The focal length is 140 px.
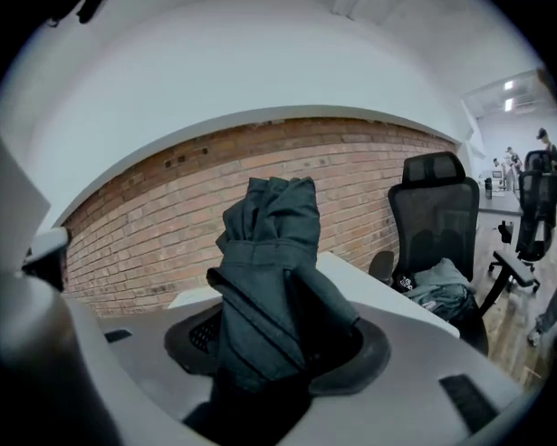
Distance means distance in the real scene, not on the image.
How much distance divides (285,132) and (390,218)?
2.567ft

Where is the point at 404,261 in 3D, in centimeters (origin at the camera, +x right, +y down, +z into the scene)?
(66.8, 20.3, 55.9)

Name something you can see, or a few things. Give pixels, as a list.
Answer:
- fabric (267, 261)

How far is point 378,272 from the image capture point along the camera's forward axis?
0.407 meters

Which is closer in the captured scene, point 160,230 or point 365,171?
point 160,230

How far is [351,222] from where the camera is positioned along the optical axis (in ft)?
2.185

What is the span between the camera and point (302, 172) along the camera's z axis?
0.604 m

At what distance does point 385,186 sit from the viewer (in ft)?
2.247

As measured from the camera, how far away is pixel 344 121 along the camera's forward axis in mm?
610

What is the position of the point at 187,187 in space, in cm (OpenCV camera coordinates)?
(-40.2, -16.0, 53.4)

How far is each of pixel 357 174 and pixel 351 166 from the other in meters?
0.053

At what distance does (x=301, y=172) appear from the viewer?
60.4cm

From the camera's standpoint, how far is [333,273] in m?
0.456

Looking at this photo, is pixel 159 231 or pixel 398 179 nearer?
pixel 159 231

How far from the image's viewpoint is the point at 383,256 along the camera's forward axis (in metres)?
0.476

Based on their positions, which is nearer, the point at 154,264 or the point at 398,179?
the point at 154,264

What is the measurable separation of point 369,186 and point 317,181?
322mm

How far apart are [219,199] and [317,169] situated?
1.543 feet
